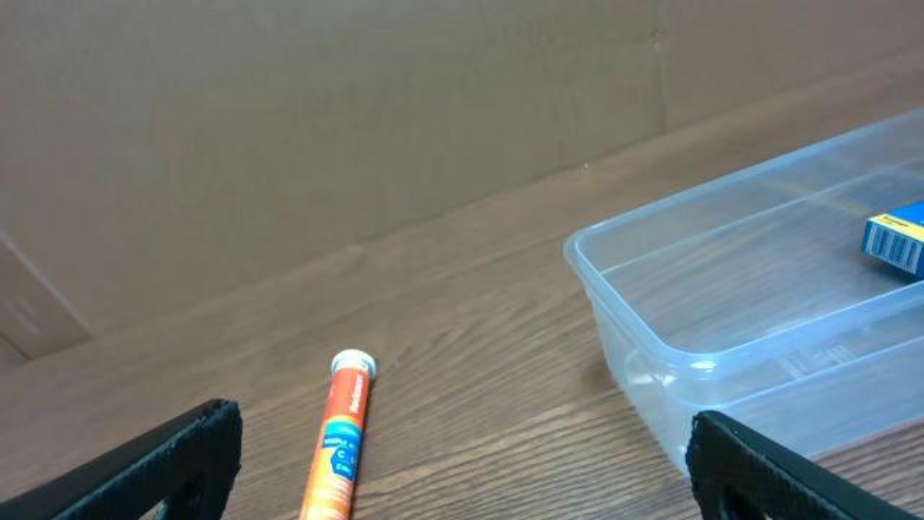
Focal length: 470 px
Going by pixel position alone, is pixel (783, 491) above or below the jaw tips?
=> below
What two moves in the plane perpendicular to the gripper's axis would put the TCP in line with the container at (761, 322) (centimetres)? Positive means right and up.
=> [20.0, -10.2]
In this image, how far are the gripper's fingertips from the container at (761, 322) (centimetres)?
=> 29.6
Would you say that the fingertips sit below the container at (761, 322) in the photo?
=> yes
